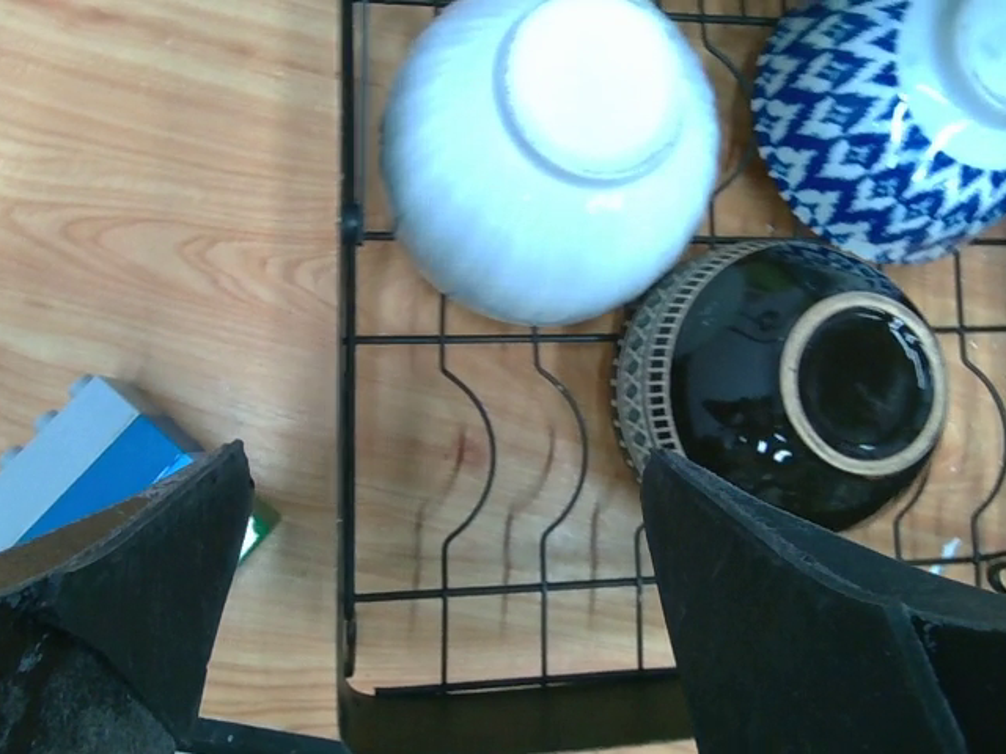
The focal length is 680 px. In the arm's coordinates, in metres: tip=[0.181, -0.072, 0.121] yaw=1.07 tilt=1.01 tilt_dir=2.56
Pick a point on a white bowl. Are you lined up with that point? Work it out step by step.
White bowl: at (552, 132)
Spot straight below the gripper: (406, 460)
Gap right in the image ≈ 0.031 m
Gap up in the image ≈ 0.089 m
Image right, in the arm's axes = (cos(yaw), sin(yaw)) = (cos(1.07), sin(1.07)) = (0.480, 0.877)
Image up, in the arm's axes = (-sin(yaw), cos(yaw)) = (-0.877, 0.480)
Move = gap right × image right + gap up × image up = 0.031 × (0.480, 0.877) + 0.089 × (-0.877, 0.480) = (-0.063, 0.070) m
Target = tip + move = (0.181, -0.072) + (-0.063, 0.070) = (0.118, -0.002) m
Distance to move = √((-0.063)² + 0.070²) = 0.094 m
Lined up (within 0.02 m)? 0.094 ≥ 0.02, so no
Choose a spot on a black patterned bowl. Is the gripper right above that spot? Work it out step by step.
Black patterned bowl: at (783, 376)
Spot straight below the gripper: (406, 460)
Gap right in the image ≈ 0.102 m
Gap up in the image ≈ 0.025 m
Image right, in the arm's axes = (cos(yaw), sin(yaw)) = (cos(1.07), sin(1.07)) = (0.480, 0.877)
Image up, in the arm's axes = (-sin(yaw), cos(yaw)) = (-0.877, 0.480)
Move = gap right × image right + gap up × image up = 0.102 × (0.480, 0.877) + 0.025 × (-0.877, 0.480) = (0.027, 0.101) m
Target = tip + move = (0.181, -0.072) + (0.027, 0.101) = (0.208, 0.029) m
Distance to move = √(0.027² + 0.101²) = 0.105 m
Lined up (within 0.02 m)? 0.105 ≥ 0.02, so no
